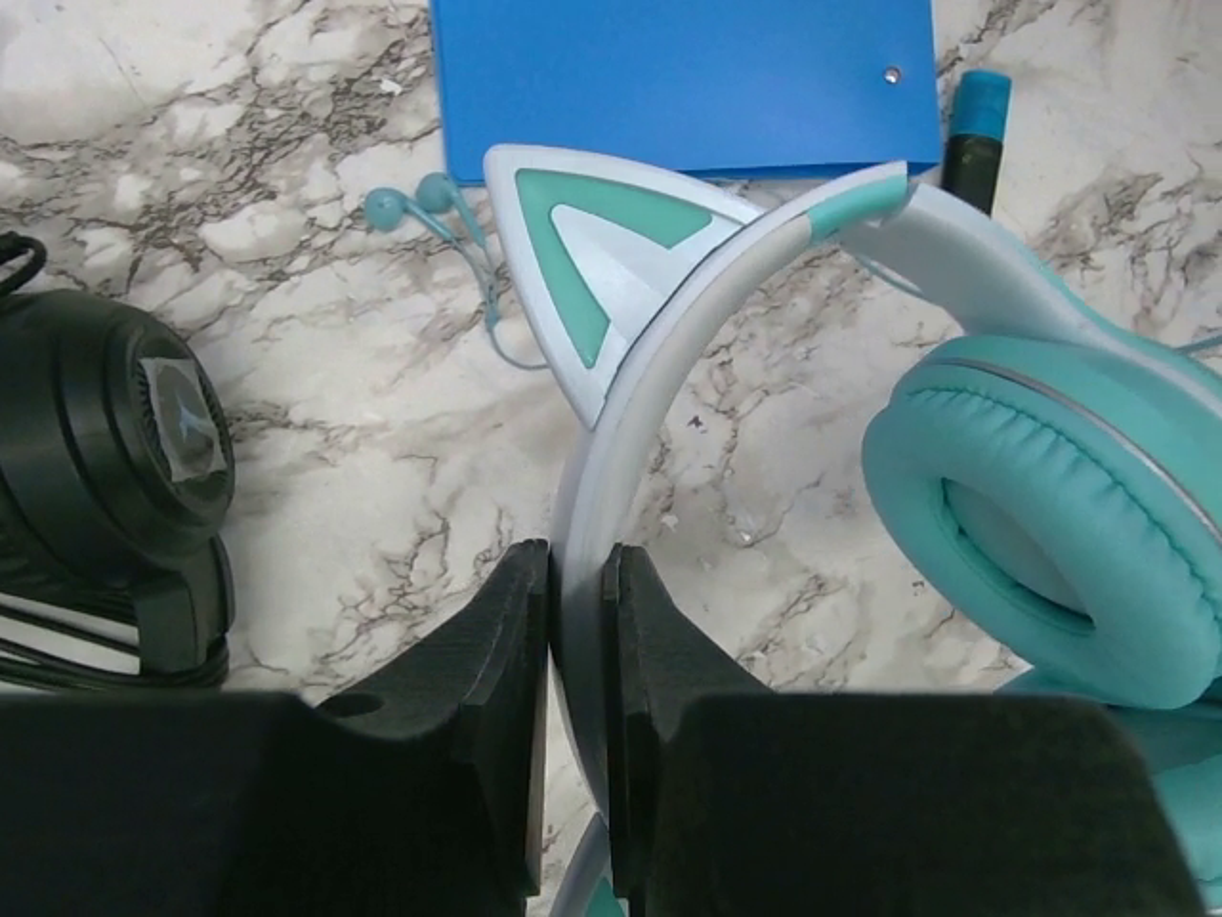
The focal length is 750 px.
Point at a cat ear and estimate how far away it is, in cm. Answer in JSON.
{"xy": [604, 234], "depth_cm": 13.5}
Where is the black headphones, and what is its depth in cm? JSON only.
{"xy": [117, 449], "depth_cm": 21.4}
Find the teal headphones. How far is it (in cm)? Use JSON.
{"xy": [1041, 457], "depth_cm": 14.3}
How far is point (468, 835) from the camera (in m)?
0.064
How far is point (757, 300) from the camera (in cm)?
35.1
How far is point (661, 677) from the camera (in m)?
0.082
